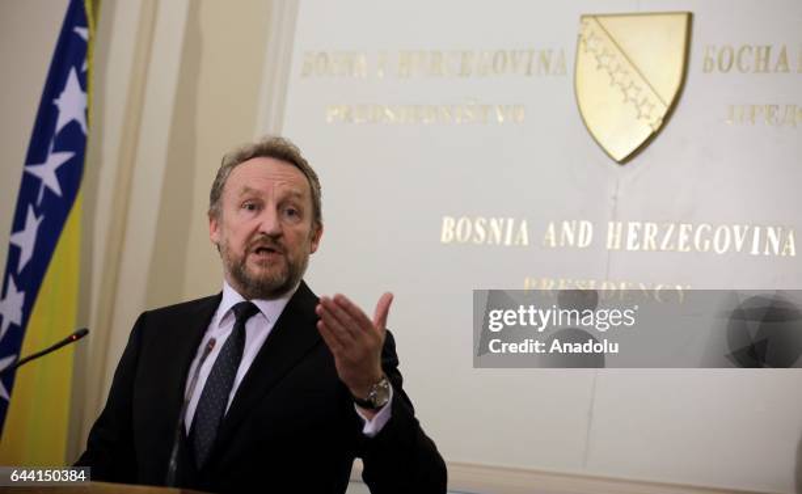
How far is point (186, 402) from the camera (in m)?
2.668
